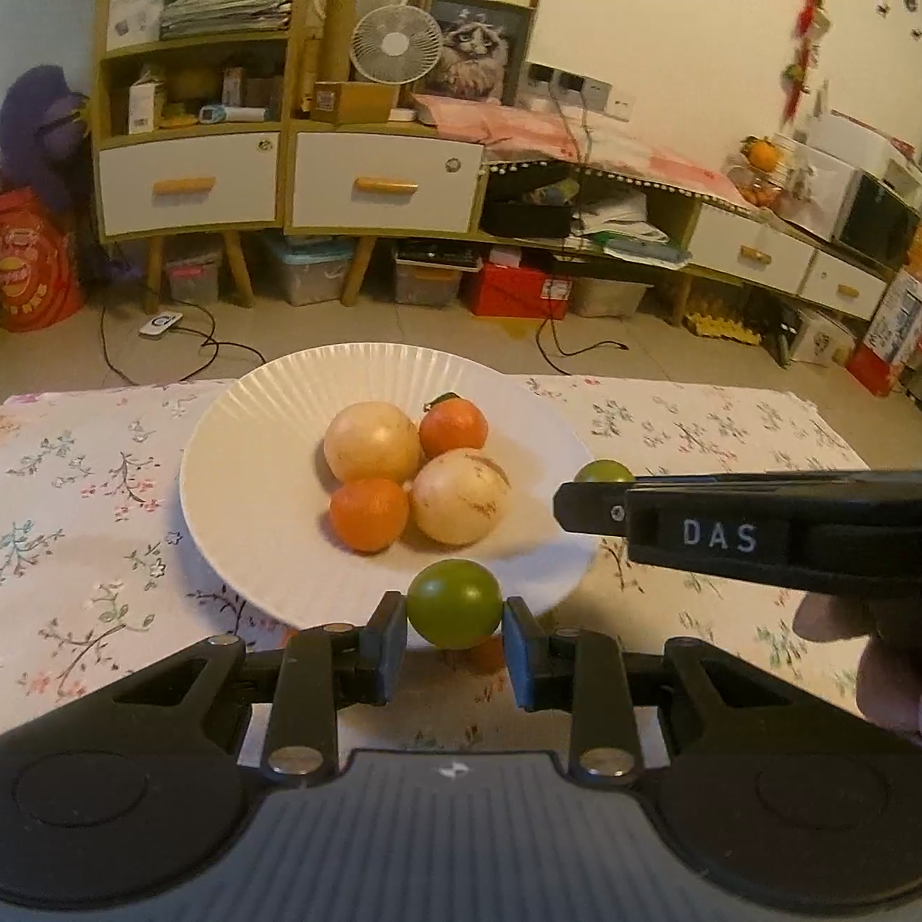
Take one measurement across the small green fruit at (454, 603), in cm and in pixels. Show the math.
True span ≈ 2.7 cm
Opposite edges: (454, 559), (454, 650)
Apparent span = 650 − 559 = 91 px
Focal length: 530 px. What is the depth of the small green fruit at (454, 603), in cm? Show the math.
Distance = focal length × true span / apparent span = 530 × 2.7 / 91 = 15.7 cm
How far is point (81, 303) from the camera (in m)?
0.952
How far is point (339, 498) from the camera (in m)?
0.241
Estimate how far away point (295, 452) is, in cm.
27.9
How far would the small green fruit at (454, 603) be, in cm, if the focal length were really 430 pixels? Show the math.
Distance = focal length × true span / apparent span = 430 × 2.7 / 91 = 12.8 cm
